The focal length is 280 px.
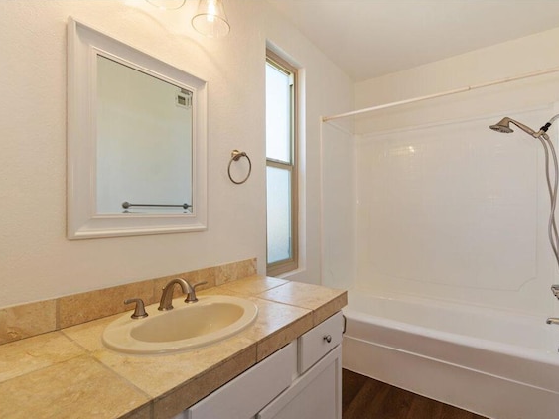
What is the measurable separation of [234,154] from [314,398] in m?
1.19

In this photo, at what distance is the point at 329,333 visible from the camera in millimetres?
1184

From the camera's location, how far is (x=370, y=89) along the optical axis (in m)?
2.97

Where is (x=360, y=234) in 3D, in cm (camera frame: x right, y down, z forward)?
(87, 27, 303)

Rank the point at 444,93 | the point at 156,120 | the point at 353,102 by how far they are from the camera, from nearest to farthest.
the point at 156,120 < the point at 444,93 < the point at 353,102

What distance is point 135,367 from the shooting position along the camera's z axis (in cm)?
68

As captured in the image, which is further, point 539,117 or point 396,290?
point 396,290

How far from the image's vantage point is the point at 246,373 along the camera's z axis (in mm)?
787

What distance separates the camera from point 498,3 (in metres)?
1.89

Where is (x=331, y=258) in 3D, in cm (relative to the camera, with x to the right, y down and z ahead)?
(46, 44, 255)

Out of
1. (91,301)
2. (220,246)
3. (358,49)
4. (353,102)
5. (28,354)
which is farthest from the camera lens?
(353,102)

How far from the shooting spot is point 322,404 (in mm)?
1175

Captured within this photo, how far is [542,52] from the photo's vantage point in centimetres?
220

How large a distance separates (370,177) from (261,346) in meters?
2.46

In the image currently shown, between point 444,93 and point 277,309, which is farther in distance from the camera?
point 444,93

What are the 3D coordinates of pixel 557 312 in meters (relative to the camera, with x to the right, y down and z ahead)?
(2.07, 0.77, 2.12)

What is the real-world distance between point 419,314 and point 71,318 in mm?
2582

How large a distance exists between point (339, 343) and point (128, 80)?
1410 millimetres

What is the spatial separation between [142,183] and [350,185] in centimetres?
223

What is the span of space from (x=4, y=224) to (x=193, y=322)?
668mm

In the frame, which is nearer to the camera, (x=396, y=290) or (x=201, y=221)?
(x=201, y=221)

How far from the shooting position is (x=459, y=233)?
2.51 meters

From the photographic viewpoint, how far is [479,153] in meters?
2.43
